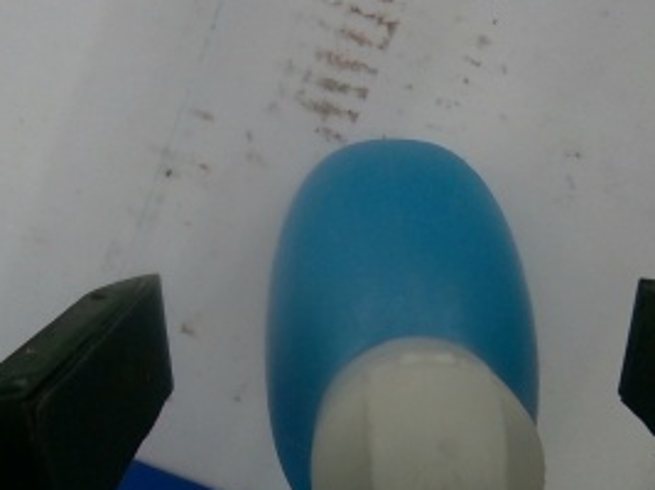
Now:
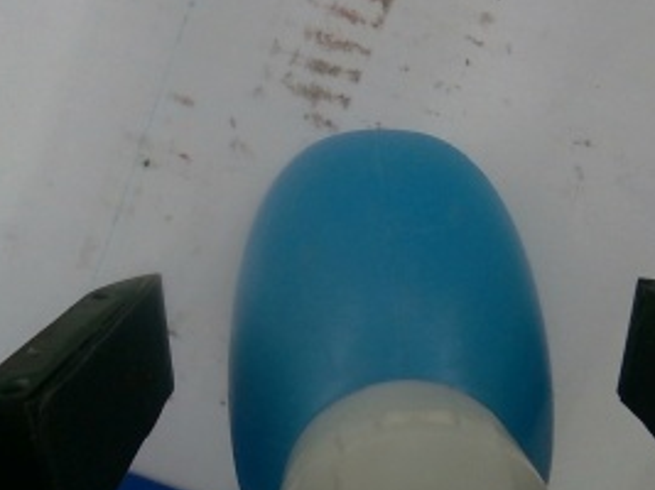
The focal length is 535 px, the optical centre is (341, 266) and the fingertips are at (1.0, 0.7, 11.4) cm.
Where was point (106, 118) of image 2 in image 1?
[131, 131]
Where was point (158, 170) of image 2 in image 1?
[179, 179]
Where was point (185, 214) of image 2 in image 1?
[204, 220]
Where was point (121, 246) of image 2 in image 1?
[144, 249]
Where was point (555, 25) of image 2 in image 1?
[547, 47]
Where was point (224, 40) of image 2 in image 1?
[242, 60]
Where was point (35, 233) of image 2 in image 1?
[63, 238]
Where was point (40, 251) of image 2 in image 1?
[67, 254]
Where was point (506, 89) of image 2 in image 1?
[502, 105]
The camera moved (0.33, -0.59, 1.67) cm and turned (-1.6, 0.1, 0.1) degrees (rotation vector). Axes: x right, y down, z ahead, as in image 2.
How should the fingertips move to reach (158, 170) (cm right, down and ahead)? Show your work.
Same point in image 1: (179, 179)
Lens distortion: small
Corrected for the turn = (179, 179) rotated by (1.6, -0.1, -0.1) degrees = (177, 164)
Shift in x = 177 − 158 = 19 px
Pixels from centre = 177 − 341 = -164 px
Depth = (focal length × move right − pixels from centre × move ahead) / shift = (535 × 0.33 − (-164) × 1.67) / 19 = (176.55 − (-273.88)) / 19 = 450.43 / 19 = 23.7 cm
Right of the camera = (x − centre x) × depth / focal length = (158 − 341) × 23.7 / 535 = -8.1 cm
Down from the camera = (y − centre y) × depth / focal length = (170 − 266) × 23.7 / 535 = -4.3 cm
From the fingertips = (right, down, depth) − fingertips = (-8.1, -4.3, 23.7) − (1.0, 0.7, 11.4) = (-9.1, -5.0, 12.3) cm
Would the fingertips close on that exact spot? no
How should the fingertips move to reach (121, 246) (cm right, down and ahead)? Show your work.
Same point in image 1: (144, 249)
Lens distortion: small
Corrected for the turn = (144, 249) rotated by (1.6, -0.1, -0.1) degrees = (143, 234)
Shift in x = 143 − 121 = 22 px
Pixels from centre = 143 − 341 = -198 px
Depth = (focal length × move right − pixels from centre × move ahead) / shift = (535 × 0.33 − (-198) × 1.67) / 22 = (176.55 − (-330.66)) / 22 = 507.21 / 22 = 23.1 cm
Right of the camera = (x − centre x) × depth / focal length = (121 − 341) × 23.1 / 535 = -9.5 cm
Down from the camera = (y − centre y) × depth / focal length = (246 − 266) × 23.1 / 535 = -0.9 cm
From the fingertips = (right, down, depth) − fingertips = (-9.5, -0.9, 23.1) − (1.0, 0.7, 11.4) = (-10.5, -1.6, 11.7) cm
Would the fingertips close on that exact spot? no
